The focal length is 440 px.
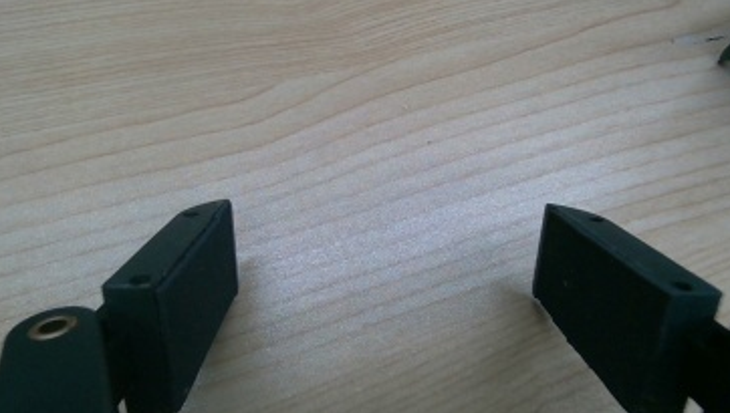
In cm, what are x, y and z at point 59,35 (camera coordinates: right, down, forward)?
(-10.4, -5.9, 14.3)

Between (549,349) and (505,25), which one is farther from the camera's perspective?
(505,25)

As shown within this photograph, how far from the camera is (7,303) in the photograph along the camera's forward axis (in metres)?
0.102

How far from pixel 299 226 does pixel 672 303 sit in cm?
8.2

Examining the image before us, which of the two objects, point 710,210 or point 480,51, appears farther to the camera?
point 480,51

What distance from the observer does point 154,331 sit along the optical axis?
2.43 inches

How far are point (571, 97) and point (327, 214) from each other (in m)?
0.090

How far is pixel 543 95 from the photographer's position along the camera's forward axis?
145 mm

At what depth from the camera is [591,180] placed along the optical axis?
0.131 metres

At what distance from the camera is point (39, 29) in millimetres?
144

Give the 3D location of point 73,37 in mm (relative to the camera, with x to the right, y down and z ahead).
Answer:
(-99, -58, 143)

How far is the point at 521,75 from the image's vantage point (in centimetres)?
14.9

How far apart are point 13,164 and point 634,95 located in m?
0.193

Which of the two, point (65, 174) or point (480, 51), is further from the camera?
point (480, 51)

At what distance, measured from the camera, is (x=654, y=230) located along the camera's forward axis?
12.4 centimetres

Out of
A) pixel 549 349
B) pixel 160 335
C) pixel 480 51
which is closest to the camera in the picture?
pixel 160 335

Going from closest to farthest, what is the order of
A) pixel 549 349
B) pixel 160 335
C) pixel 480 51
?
pixel 160 335 → pixel 549 349 → pixel 480 51

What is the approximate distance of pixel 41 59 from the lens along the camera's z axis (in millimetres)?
138

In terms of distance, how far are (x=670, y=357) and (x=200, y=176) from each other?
11.2 centimetres

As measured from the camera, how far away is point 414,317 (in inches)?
4.28

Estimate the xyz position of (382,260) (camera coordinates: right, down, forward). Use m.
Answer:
(0.004, 0.014, 0.115)

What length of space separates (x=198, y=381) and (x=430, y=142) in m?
0.090

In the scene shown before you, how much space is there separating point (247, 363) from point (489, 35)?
13.3cm
